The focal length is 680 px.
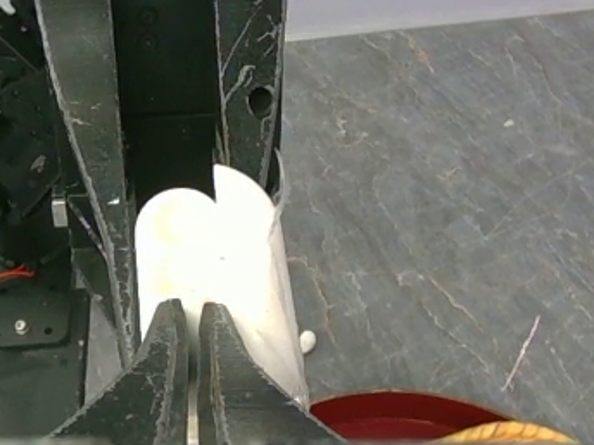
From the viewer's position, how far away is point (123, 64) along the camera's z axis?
20.2cm

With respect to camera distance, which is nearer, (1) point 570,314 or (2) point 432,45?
(1) point 570,314

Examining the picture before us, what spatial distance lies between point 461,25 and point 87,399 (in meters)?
0.532

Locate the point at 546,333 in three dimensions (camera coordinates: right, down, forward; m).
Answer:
(0.176, 0.080, 0.507)

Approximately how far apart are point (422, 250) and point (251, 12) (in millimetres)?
384

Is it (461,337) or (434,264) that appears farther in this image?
(434,264)

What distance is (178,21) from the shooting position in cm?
20.1

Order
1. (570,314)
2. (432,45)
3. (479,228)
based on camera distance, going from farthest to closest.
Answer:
(432,45)
(479,228)
(570,314)

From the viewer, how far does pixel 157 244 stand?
17.1cm

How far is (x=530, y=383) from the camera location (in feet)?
1.585

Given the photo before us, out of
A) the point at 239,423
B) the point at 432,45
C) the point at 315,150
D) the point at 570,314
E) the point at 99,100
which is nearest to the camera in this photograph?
the point at 239,423

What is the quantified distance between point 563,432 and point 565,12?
464 mm

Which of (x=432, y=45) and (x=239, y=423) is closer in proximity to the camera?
(x=239, y=423)

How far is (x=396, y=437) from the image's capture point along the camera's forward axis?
0.449 m

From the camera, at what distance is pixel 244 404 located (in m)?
0.091

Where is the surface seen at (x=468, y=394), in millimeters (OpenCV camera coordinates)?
(116, 117, 477)

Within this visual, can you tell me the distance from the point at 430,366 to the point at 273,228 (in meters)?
0.352

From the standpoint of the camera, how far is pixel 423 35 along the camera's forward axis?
28.43 inches

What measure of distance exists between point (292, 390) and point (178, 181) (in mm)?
97

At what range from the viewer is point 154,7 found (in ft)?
0.650

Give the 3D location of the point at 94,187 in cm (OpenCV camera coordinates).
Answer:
(-5.6, -1.0, 18.1)

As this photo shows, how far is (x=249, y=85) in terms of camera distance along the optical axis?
7.67 inches

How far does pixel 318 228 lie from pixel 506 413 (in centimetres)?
19.7
